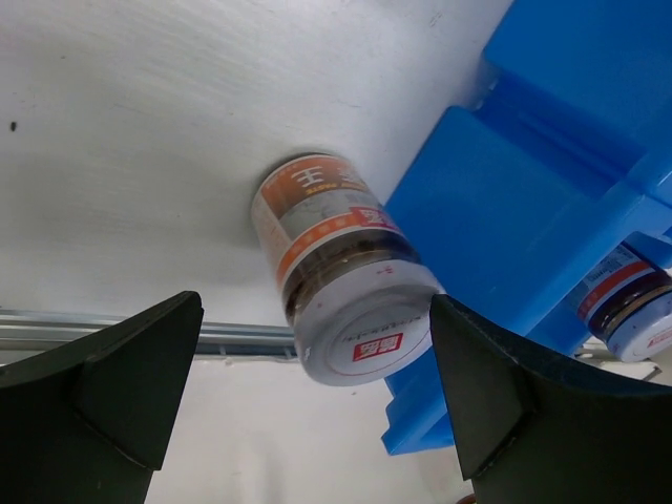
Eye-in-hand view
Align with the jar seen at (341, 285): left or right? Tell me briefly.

Pretty sure it's right.

